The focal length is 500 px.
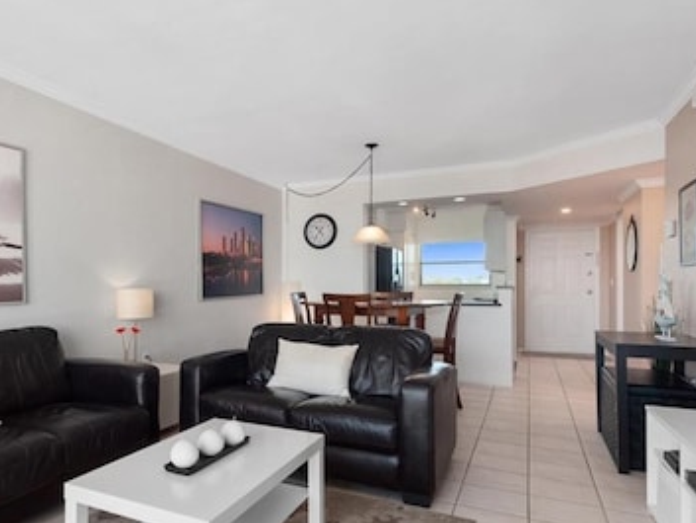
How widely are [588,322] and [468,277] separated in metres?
2.07

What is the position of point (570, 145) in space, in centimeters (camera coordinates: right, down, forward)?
(194, -105, 519)

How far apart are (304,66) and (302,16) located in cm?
58

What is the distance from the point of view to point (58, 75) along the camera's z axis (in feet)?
9.64

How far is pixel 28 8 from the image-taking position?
2.20m

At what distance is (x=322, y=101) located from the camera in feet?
12.2

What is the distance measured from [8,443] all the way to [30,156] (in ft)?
6.20

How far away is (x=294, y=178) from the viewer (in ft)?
20.1

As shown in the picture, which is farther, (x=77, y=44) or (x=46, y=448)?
(x=77, y=44)

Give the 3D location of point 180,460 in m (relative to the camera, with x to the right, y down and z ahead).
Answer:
(-0.61, 0.72, 1.69)

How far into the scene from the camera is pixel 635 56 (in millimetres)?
3328

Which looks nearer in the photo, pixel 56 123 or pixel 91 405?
pixel 91 405

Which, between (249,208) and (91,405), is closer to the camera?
(91,405)

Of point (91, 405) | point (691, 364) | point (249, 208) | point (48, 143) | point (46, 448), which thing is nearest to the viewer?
point (46, 448)

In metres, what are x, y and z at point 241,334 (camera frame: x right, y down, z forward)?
(-1.22, 0.81, 5.42)

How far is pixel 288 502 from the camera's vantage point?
207 centimetres

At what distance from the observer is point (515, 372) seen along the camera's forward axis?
6.72 meters

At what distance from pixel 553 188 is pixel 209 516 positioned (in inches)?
202

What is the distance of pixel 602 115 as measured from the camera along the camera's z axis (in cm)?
440

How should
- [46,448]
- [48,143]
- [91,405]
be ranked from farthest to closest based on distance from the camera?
[48,143]
[91,405]
[46,448]

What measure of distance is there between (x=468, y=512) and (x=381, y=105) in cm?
271

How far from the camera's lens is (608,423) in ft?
12.0

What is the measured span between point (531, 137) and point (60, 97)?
3.90 metres
